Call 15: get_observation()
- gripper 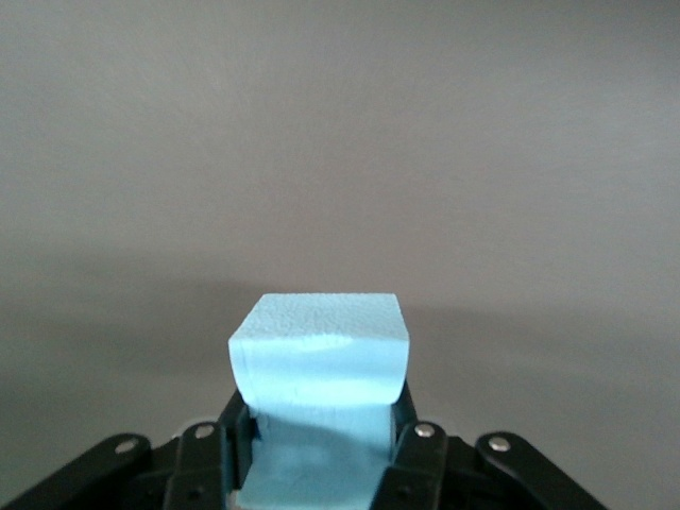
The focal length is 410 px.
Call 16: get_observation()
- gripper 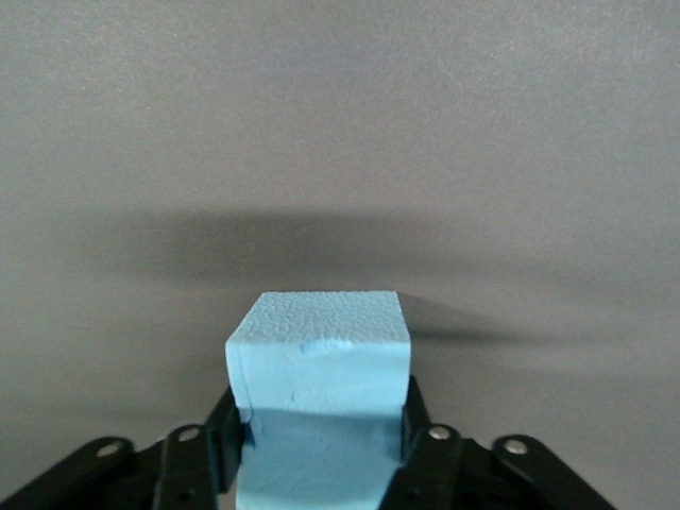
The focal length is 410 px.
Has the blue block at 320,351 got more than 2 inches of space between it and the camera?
Yep.
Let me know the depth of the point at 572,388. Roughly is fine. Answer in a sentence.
The point at 572,388 lies at roughly 7 inches from the camera.
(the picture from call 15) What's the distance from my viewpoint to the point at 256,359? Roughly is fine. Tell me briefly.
The camera depth at the point at 256,359 is 5 inches.
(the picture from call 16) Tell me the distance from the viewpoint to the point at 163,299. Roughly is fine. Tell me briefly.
The depth of the point at 163,299 is 8 inches.
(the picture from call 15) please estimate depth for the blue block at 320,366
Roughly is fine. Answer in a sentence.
Looking through the camera, the blue block at 320,366 is about 5 inches away.
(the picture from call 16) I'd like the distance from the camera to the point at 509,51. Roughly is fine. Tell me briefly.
The point at 509,51 sits 6 inches from the camera.
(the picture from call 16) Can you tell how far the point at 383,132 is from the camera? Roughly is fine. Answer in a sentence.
The range from the camera to the point at 383,132 is 7 inches.
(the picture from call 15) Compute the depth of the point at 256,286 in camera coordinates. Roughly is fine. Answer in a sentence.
From where the picture was taken, the point at 256,286 is about 12 inches away.
